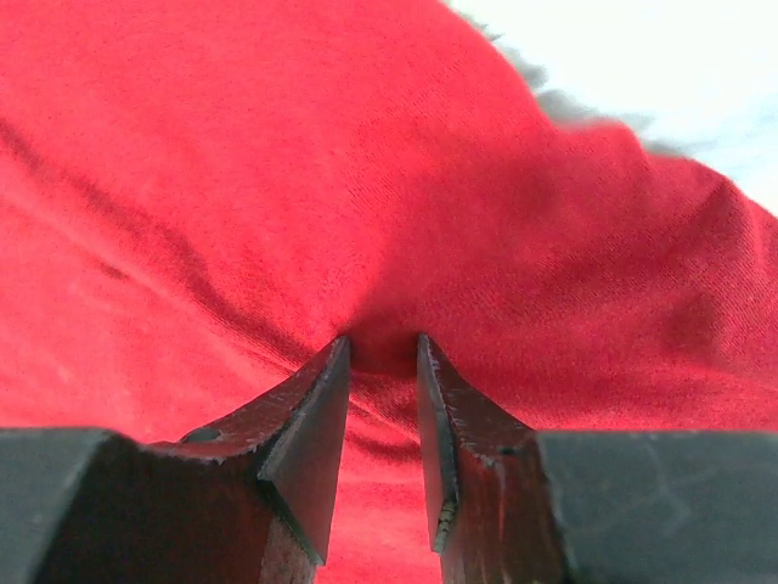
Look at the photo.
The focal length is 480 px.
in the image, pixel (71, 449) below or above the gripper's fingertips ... below
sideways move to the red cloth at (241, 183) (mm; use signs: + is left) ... 38
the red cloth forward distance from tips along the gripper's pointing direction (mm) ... 25
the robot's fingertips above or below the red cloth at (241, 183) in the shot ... below
